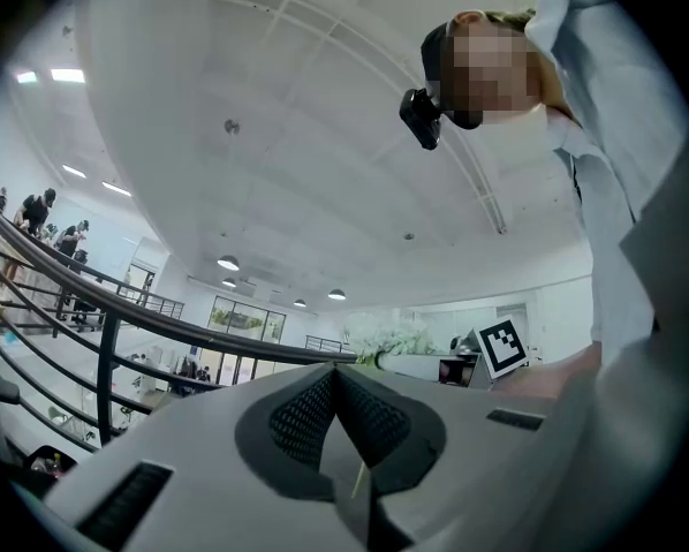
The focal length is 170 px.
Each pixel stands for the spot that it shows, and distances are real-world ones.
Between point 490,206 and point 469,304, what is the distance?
3.144 metres

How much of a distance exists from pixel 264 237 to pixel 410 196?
12.838 feet

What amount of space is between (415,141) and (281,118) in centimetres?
186.7

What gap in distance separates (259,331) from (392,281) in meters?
5.483

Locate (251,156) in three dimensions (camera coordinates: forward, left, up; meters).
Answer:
(2.405, 1.575, 2.062)

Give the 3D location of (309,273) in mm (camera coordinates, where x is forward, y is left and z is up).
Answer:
(6464, 1325, 86)

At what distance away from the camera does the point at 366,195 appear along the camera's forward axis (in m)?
3.072

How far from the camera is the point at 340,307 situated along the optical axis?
680.5 centimetres

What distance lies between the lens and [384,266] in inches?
217.22

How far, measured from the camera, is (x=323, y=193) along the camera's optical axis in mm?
3149

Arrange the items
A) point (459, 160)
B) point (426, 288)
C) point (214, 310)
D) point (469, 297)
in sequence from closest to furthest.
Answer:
point (459, 160) → point (469, 297) → point (426, 288) → point (214, 310)

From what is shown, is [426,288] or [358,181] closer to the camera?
[358,181]

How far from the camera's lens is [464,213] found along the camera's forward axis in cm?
294.5

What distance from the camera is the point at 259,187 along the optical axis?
3079 millimetres

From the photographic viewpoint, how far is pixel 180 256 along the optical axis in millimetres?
3847

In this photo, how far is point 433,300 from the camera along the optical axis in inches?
163.30

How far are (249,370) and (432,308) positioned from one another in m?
7.861

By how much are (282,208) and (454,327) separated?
5.937m

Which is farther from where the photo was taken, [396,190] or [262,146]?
[396,190]

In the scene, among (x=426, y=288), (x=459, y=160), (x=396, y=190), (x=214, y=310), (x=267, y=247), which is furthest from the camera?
(x=214, y=310)

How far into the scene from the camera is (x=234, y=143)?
2148mm

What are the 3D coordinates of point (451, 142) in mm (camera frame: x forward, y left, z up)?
(1685, -1361, 1688)

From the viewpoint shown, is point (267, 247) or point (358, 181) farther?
point (267, 247)
